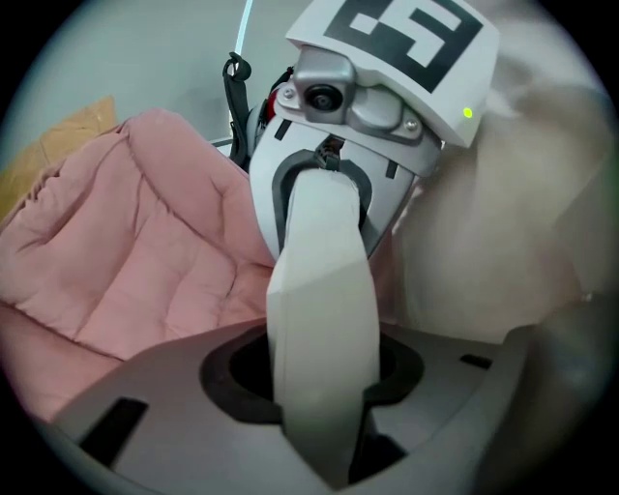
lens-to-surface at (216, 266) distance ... 291 mm
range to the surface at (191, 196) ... 226 mm
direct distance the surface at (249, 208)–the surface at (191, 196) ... 117 mm
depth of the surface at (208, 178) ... 235 mm
